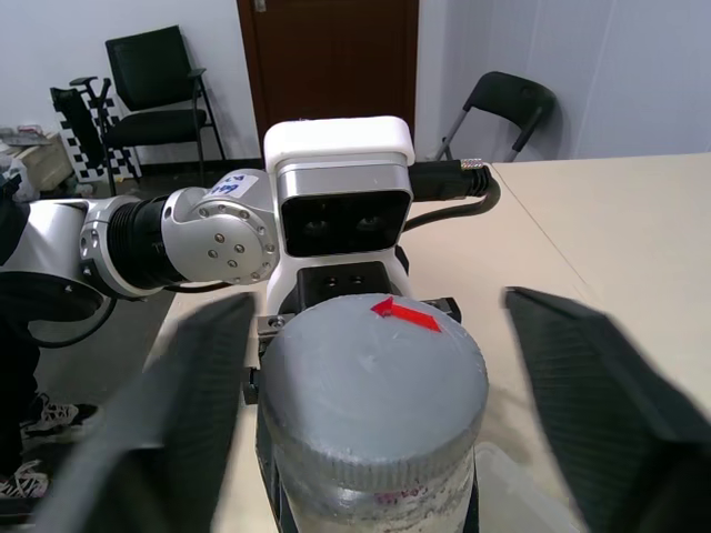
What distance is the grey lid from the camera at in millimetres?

76

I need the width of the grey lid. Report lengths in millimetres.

41

